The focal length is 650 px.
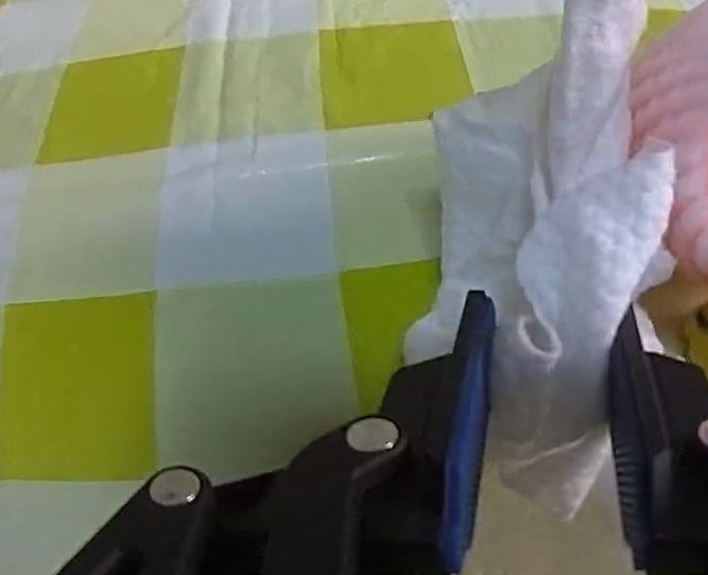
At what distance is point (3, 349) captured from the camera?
0.190 m

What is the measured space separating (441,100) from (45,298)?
0.512 feet

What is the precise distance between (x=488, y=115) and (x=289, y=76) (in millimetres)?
131

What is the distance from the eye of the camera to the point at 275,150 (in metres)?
0.222

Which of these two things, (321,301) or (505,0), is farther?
(505,0)

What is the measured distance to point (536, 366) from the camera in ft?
0.351

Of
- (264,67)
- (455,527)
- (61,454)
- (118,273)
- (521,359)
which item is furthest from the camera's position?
(264,67)

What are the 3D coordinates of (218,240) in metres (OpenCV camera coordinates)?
(-0.043, -0.013, 0.205)

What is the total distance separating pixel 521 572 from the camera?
0.487 feet

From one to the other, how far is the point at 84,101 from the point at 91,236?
67 millimetres

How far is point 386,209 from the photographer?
207 millimetres

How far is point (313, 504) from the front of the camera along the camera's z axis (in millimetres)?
75

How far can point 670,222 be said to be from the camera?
11.8cm

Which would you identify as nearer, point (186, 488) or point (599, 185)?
point (186, 488)

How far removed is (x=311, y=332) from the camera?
0.187 meters

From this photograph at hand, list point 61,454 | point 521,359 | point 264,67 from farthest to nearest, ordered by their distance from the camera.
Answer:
point 264,67
point 61,454
point 521,359

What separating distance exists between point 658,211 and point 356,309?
0.101m

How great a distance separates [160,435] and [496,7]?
21.3cm

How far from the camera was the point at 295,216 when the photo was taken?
0.680 ft

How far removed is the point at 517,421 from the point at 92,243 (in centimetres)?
15.2

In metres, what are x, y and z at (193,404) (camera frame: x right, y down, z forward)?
(-0.046, 0.033, 0.178)

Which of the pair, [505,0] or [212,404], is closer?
[212,404]

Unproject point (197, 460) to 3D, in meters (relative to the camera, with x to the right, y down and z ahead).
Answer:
(-0.044, 0.047, 0.170)
